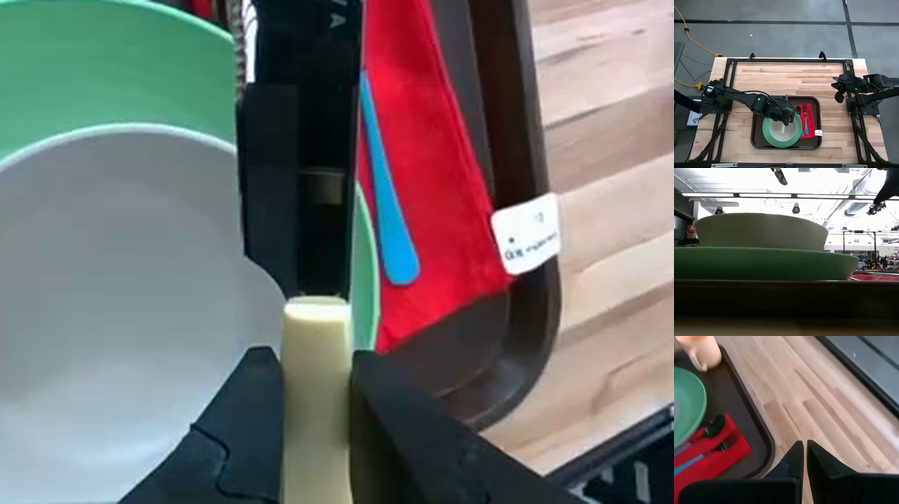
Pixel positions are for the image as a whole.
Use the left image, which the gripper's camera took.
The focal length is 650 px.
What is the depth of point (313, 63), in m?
0.08
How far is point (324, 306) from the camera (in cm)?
9.5
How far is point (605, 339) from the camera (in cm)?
43.2
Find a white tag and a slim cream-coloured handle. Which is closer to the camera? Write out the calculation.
White tag: pixel (527, 234), depth: about 35.0 cm
Slim cream-coloured handle: pixel (316, 431), depth: about 9.7 cm
Depths: 9.7 < 35.0
Closer to the camera: slim cream-coloured handle
